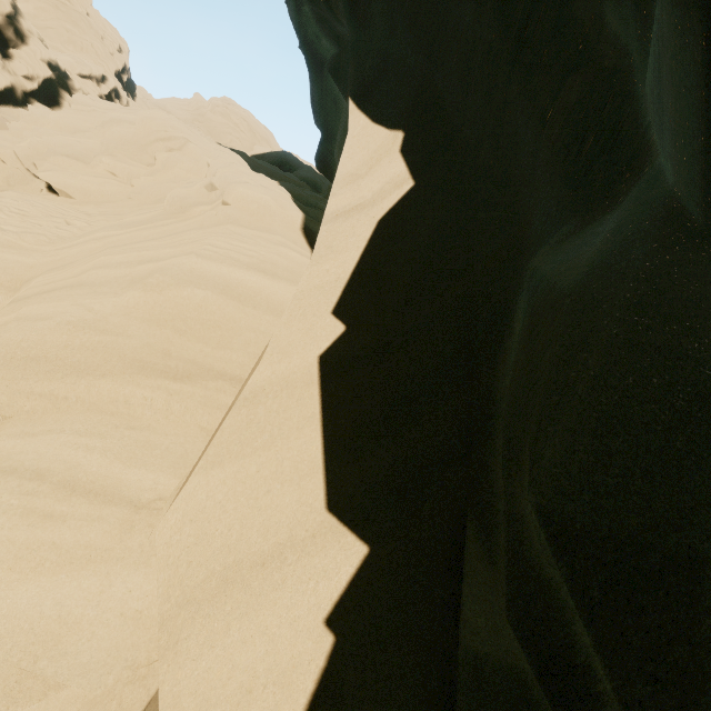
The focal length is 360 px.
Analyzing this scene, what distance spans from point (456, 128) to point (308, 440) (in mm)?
3624

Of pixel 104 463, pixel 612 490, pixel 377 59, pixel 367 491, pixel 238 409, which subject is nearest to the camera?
pixel 612 490

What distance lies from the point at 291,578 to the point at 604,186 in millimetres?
3322

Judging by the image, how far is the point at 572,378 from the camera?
1156 millimetres

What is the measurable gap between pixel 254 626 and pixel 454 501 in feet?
5.01

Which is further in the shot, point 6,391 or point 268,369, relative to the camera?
point 6,391

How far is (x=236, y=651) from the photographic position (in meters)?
2.27

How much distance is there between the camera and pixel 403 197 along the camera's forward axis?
12.8 ft

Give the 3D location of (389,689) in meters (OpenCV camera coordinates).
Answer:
(0.19, 1.88, 2.00)

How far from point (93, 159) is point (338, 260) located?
13.0 m

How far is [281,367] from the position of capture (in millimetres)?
3205

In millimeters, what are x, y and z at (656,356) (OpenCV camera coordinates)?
(961, 2, 1137)

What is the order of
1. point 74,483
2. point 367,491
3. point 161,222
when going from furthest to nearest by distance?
1. point 161,222
2. point 74,483
3. point 367,491

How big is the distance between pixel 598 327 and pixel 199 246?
21.6ft

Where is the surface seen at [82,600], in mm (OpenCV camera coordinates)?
(-2174, 1953, 2834)

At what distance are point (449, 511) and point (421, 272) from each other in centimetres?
207

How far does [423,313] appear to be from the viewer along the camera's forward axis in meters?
3.14

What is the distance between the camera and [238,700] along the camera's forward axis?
2164 millimetres

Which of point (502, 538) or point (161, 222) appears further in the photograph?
point (161, 222)

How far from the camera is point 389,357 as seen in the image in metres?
3.02

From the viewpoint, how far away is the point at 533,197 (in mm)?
3025

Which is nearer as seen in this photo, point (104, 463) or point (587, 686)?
point (587, 686)

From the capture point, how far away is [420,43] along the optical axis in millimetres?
4160
